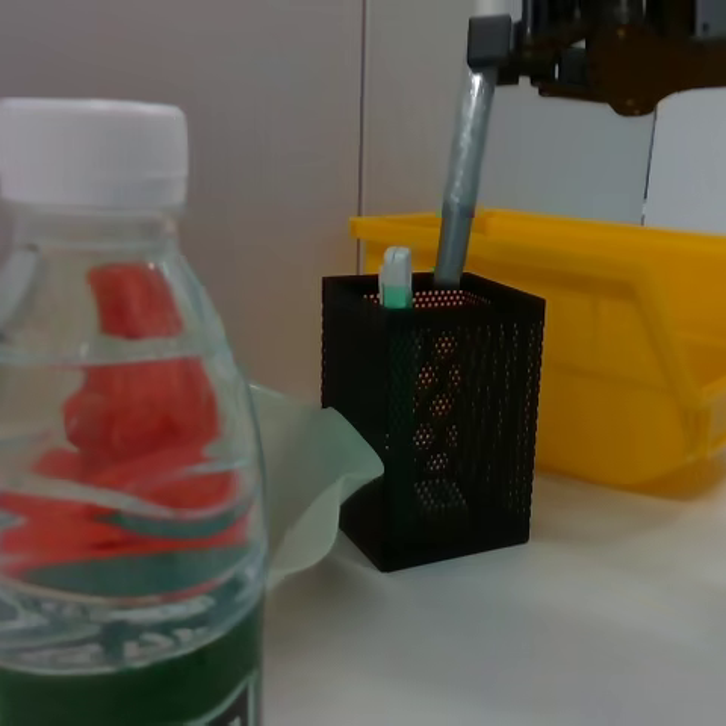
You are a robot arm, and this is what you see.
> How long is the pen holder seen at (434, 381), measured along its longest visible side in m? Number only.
0.128
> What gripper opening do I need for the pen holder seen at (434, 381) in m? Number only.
0.077
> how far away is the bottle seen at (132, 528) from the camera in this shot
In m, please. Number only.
0.161
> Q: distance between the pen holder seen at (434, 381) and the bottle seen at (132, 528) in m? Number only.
0.203
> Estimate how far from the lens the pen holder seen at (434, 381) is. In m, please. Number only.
0.358
